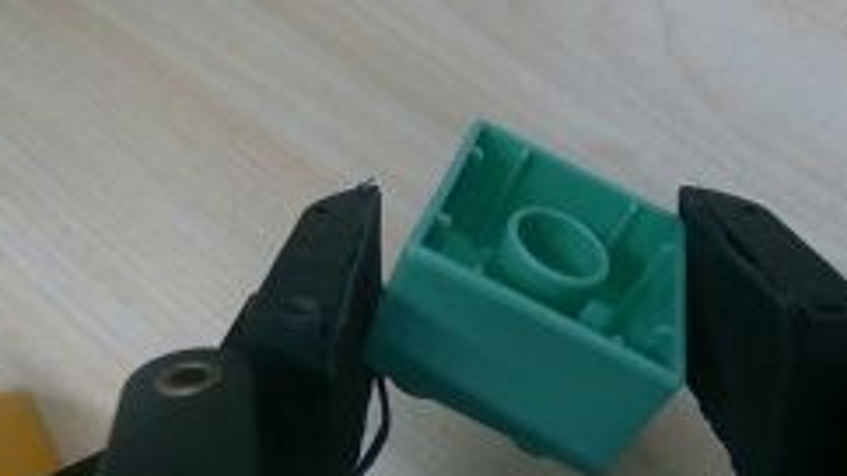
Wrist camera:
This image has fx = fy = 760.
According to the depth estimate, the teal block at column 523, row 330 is 3 in from the camera.
